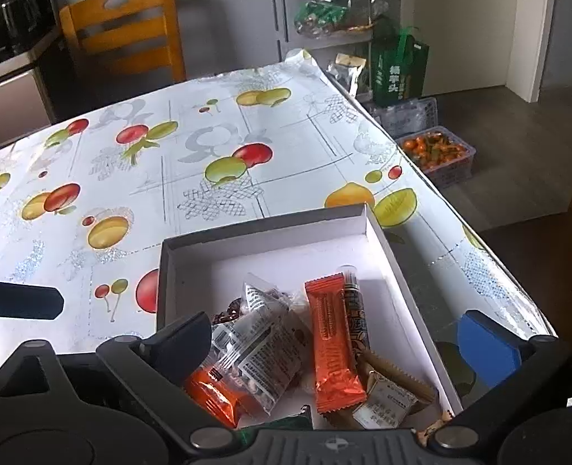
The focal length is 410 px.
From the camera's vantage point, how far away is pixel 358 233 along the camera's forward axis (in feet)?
1.283

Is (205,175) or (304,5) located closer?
(205,175)

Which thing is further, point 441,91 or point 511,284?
point 441,91

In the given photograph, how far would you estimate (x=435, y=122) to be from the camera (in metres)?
1.675

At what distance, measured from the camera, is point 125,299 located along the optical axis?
0.381 metres

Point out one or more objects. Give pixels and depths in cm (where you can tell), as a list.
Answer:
- clear packet [261, 349]
- orange bar [331, 349]: 27.2 cm
- box [266, 232]: 37.9 cm

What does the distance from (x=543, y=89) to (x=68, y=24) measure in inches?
95.65

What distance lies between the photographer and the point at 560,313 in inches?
25.06

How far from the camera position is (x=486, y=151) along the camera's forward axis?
168.9 cm

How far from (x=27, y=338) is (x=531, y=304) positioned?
18.19 inches

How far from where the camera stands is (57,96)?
3.925 ft

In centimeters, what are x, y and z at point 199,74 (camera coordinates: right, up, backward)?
(-35.2, 61.0, -152.7)

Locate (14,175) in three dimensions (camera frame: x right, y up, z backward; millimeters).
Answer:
(-469, 90, -597)

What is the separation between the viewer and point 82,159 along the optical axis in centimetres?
58.8

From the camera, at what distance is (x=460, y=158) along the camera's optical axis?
4.960ft

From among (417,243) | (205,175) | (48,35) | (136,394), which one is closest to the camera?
(136,394)

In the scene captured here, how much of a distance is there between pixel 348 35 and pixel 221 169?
109.0 cm

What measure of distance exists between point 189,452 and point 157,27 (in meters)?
1.493
